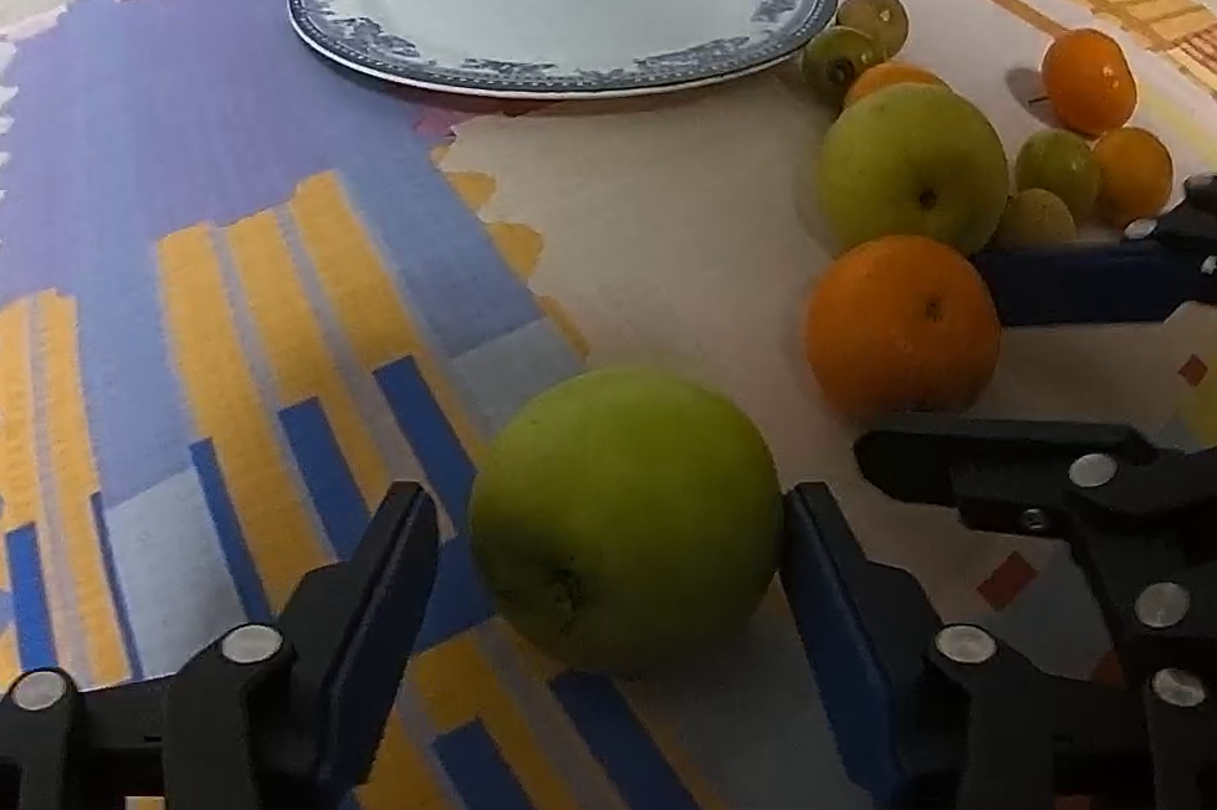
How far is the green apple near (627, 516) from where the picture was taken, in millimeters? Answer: 97 millimeters
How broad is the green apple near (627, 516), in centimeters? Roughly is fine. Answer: 5 centimeters
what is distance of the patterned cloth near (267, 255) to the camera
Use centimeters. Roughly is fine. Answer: 19 centimeters
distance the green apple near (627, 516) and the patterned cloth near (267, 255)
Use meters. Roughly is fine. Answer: 0.14 meters
